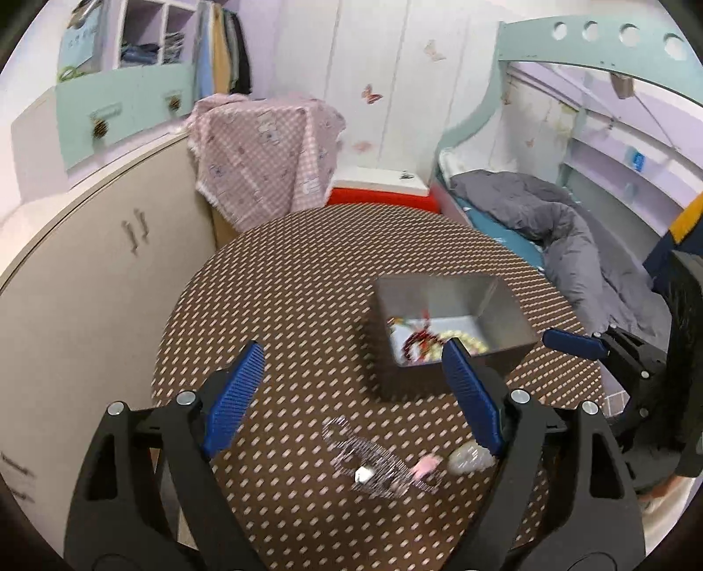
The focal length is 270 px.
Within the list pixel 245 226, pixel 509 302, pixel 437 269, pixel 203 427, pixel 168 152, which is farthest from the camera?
pixel 245 226

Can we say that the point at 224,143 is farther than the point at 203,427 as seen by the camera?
Yes

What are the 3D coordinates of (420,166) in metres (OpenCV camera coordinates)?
(0.456, -0.705, 1.690)

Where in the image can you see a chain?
[374, 457]

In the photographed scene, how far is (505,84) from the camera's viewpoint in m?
1.269

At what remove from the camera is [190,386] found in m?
0.195

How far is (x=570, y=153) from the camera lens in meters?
1.473

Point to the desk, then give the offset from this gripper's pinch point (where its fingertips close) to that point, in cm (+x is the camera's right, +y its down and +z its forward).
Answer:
(286,308), offset (-7.1, 0.4, 15.5)

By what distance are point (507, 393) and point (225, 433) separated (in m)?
0.091

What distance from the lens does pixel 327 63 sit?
1.240 meters

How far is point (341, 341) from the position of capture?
260 millimetres

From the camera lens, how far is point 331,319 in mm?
282

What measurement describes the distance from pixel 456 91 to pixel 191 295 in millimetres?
1790

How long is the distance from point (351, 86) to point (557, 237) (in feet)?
4.520

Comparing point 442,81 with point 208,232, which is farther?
point 442,81

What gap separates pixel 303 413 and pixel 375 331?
0.094m

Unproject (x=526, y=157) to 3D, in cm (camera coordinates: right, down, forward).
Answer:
(128.6, -84.4, 158.5)

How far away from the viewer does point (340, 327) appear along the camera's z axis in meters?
0.275

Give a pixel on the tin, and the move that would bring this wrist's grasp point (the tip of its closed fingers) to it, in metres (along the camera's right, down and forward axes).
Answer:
(444,325), offset (0.103, 0.026, 0.157)

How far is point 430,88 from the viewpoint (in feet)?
4.421
